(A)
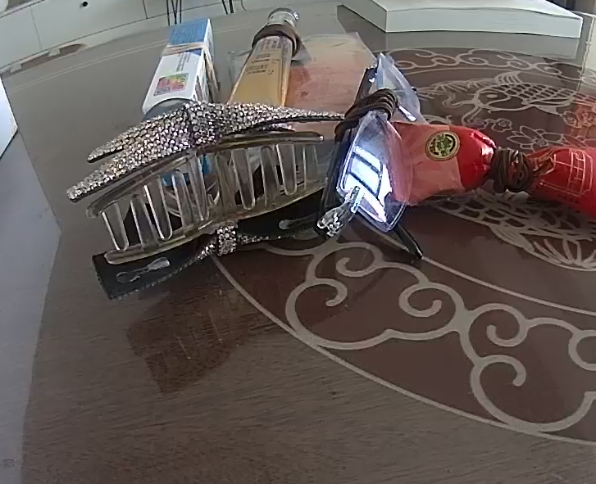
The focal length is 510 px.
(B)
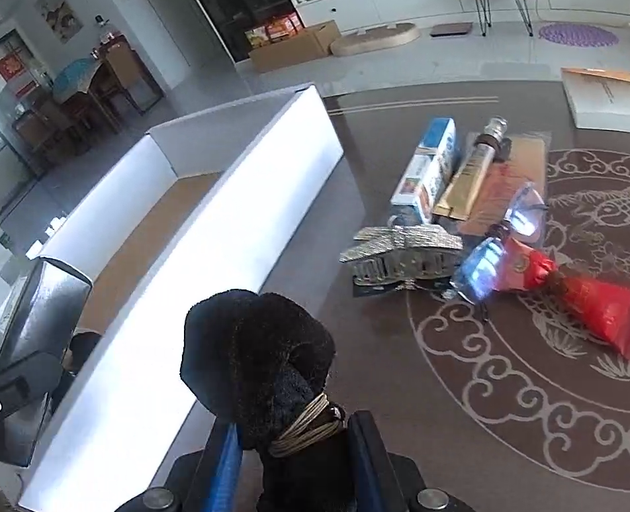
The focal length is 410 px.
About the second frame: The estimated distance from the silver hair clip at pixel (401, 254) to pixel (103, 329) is 36 centimeters.
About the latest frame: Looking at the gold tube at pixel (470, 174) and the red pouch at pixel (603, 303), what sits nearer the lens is the red pouch.
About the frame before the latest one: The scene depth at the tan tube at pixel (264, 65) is 27 centimeters.
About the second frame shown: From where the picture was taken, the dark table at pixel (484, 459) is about 20 centimeters away.
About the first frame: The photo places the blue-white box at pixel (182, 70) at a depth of 23 centimeters.
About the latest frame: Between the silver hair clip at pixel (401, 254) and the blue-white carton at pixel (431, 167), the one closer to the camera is the silver hair clip.
